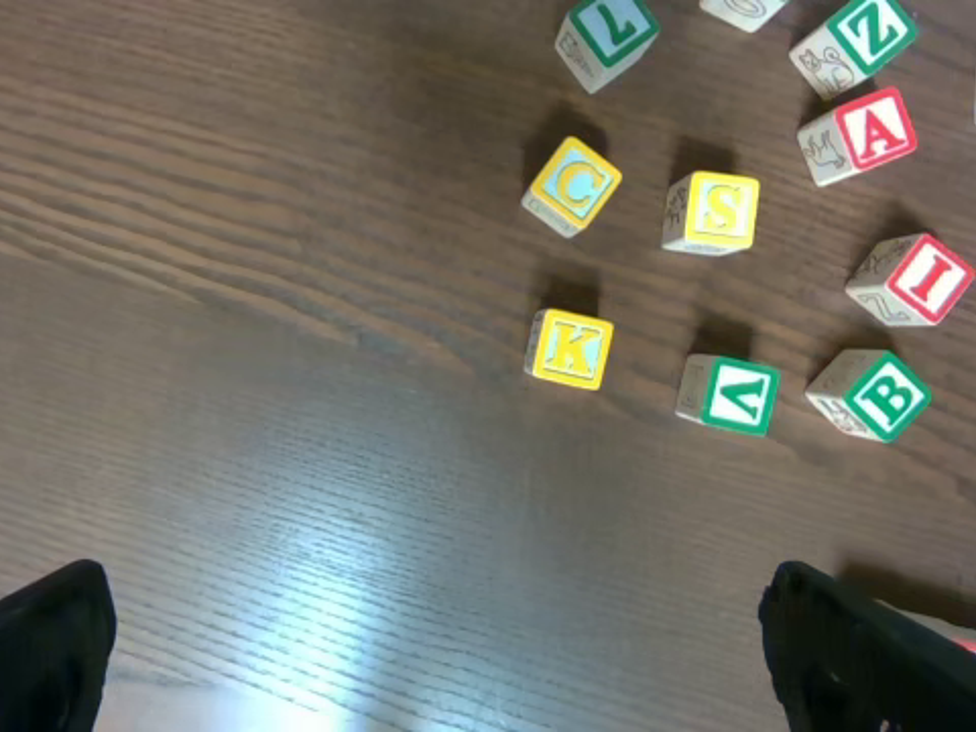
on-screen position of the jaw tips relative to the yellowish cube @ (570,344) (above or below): below
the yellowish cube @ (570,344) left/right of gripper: right
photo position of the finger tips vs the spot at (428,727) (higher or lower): higher
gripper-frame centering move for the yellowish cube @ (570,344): 0.060 m to the right and 0.045 m down
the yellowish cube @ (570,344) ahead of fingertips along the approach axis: 0.190 m
